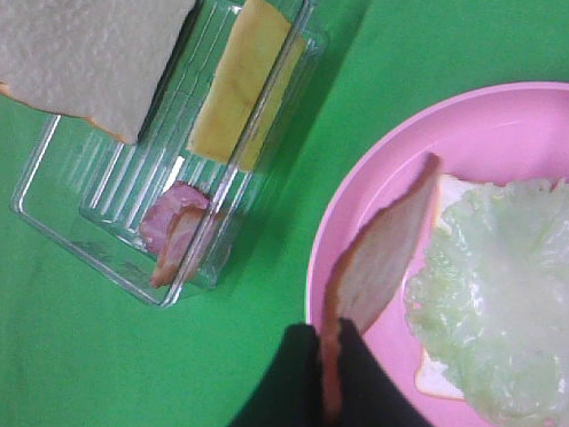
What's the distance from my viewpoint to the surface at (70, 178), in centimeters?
40.8
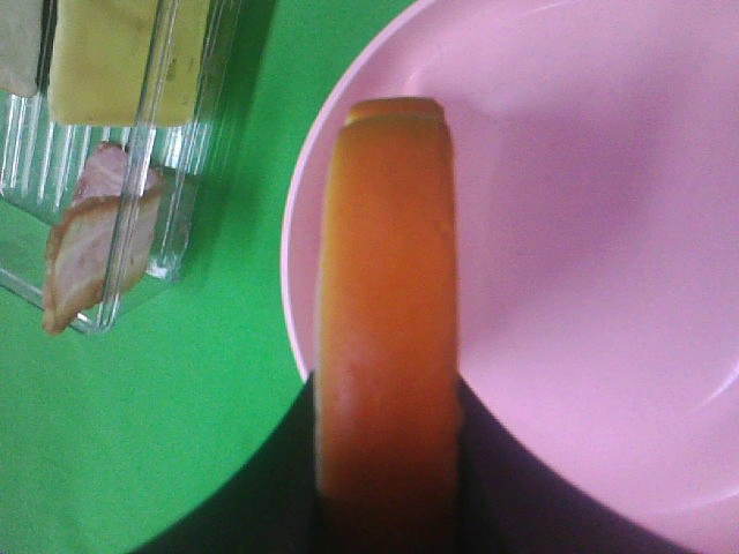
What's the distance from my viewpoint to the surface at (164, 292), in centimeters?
27.8
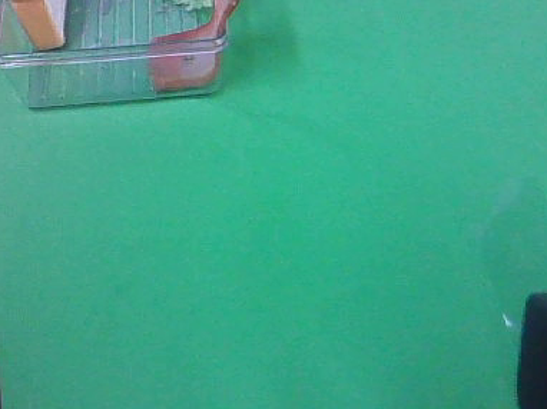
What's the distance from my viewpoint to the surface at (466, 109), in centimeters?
43.4
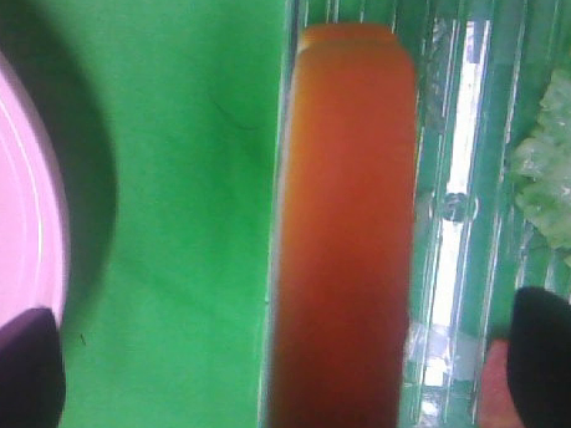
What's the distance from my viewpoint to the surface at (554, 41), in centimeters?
21.6
